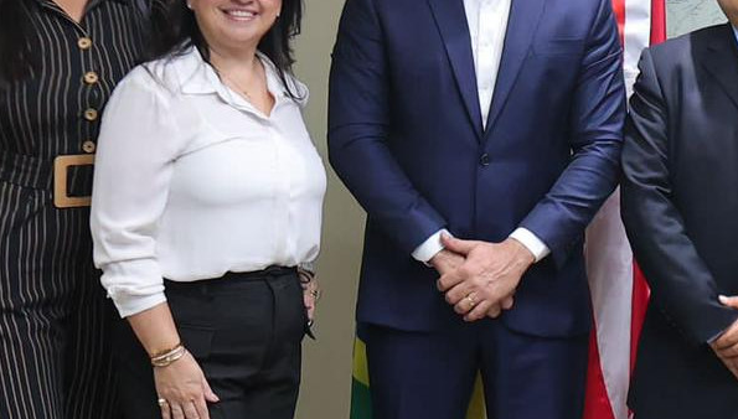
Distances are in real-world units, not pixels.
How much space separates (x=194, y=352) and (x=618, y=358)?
3.24 feet

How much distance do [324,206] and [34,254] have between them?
1.31m

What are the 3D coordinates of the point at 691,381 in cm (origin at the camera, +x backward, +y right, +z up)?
(-267, 62, -33)

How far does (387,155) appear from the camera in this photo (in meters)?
2.88

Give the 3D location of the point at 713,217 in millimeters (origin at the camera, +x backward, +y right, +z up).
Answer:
(-2667, 660, -15)

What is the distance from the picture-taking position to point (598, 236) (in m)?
3.05

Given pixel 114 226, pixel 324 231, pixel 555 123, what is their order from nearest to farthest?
1. pixel 114 226
2. pixel 555 123
3. pixel 324 231

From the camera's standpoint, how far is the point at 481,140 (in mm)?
2864

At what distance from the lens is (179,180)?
2.48 m

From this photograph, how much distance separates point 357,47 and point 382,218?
369 mm

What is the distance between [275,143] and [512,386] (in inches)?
28.4

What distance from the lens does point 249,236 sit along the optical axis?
2505mm

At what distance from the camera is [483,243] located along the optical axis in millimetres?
2797

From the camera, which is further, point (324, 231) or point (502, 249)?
point (324, 231)

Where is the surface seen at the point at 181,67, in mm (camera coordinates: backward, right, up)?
(-2537, -327, 249)

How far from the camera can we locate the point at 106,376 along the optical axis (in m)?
2.76

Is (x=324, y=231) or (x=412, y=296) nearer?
(x=412, y=296)

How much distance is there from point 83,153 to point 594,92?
40.0 inches

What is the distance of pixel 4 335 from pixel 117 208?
0.33 meters

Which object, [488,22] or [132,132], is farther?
[488,22]

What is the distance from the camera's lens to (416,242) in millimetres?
2799

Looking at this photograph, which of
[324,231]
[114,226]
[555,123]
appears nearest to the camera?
[114,226]

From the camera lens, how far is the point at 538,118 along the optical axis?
9.39 ft
